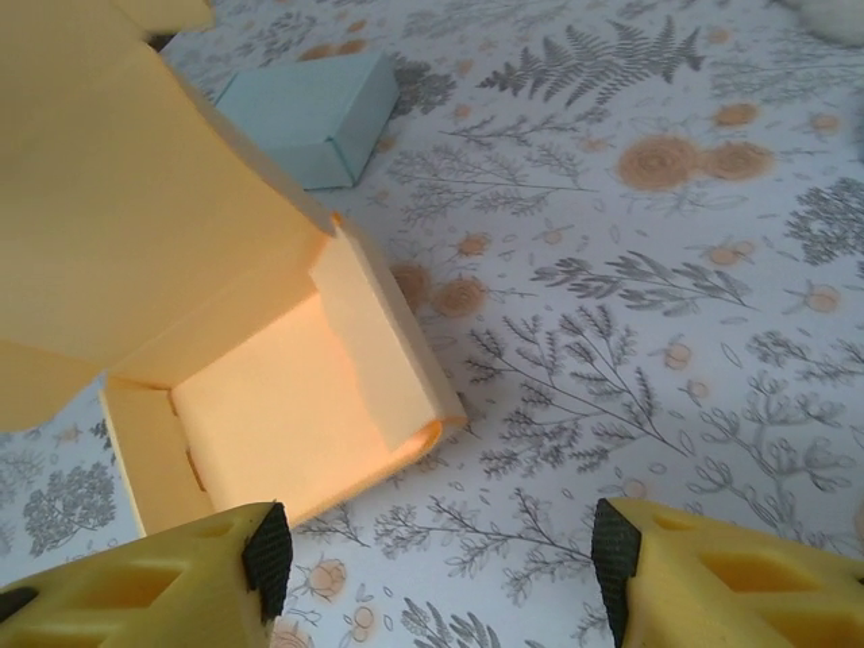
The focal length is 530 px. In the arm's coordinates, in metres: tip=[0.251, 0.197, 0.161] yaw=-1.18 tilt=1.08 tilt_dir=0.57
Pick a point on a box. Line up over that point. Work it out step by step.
Box: at (272, 407)
Where the gripper would land: (558, 614)
Error right in the image ≈ -0.129 m
Error up in the image ≈ 0.097 m
Image right, in the arm's axes = (cos(yaw), sin(yaw)) = (cos(-1.18), sin(-1.18)) = (0.381, -0.925)
Image up, in the arm's axes = (-sin(yaw), cos(yaw)) = (0.925, 0.381)
Move = error right · image right + error up · image up = -0.129 · (0.381, -0.925) + 0.097 · (0.925, 0.381) = (0.041, 0.156) m
New position = tip + move = (0.251, 0.197) + (0.041, 0.156) = (0.292, 0.353) m
Distance to move = √(0.041² + 0.156²) = 0.161 m
Lined up already (within 0.02 m)? 0.161 ≥ 0.02, so no
